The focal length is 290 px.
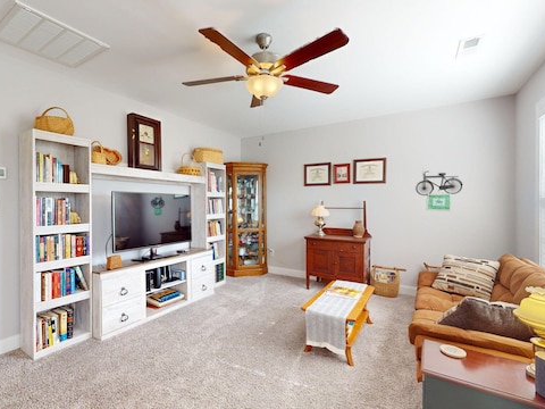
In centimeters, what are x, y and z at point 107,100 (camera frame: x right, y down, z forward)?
(-182, -114, 298)

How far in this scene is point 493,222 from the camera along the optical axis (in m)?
3.67

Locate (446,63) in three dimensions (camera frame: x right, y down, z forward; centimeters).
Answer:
(150, -124, 263)

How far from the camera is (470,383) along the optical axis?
117 centimetres

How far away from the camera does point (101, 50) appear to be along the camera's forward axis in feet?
7.04

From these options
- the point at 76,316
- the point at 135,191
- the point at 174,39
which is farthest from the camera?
the point at 135,191

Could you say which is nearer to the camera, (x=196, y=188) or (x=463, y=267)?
(x=463, y=267)

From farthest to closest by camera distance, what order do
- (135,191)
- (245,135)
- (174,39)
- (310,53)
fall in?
(245,135), (135,191), (174,39), (310,53)

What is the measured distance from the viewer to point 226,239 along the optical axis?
465cm

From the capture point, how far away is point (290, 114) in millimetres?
3953

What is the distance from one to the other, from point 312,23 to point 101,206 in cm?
263

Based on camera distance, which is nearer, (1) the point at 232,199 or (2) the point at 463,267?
(2) the point at 463,267

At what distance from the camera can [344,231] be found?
14.4 feet

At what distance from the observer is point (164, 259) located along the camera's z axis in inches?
124

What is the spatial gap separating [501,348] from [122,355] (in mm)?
2511

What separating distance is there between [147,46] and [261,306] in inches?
112

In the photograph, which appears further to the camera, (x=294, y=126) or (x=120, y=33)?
(x=294, y=126)

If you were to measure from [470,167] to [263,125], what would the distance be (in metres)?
2.80

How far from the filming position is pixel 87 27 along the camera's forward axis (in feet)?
6.10

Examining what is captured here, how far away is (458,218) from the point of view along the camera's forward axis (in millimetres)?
3811

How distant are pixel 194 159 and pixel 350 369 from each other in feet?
10.6

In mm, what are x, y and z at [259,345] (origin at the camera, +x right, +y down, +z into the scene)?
(-125, 1219, 2458)

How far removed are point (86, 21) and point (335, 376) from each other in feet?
9.78
